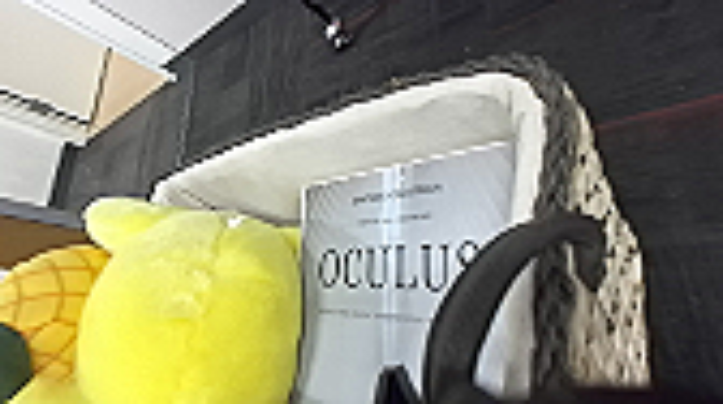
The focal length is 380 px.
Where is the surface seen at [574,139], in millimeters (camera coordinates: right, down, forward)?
(93, -27, 156)

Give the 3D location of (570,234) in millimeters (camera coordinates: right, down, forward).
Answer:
(68, 9, 116)

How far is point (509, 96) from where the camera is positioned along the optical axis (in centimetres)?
17.5

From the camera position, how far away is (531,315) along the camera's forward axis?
5.30 inches

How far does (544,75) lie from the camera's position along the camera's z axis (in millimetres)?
168

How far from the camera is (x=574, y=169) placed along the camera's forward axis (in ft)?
0.499

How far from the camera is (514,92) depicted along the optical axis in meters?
0.172

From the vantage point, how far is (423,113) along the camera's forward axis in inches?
8.25

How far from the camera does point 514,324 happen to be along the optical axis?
0.136m

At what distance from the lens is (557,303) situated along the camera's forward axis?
0.134 metres

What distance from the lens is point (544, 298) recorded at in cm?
13.3

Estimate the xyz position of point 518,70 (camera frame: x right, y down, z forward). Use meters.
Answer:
(0.078, -0.063, 0.174)

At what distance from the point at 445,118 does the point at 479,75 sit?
0.030 meters
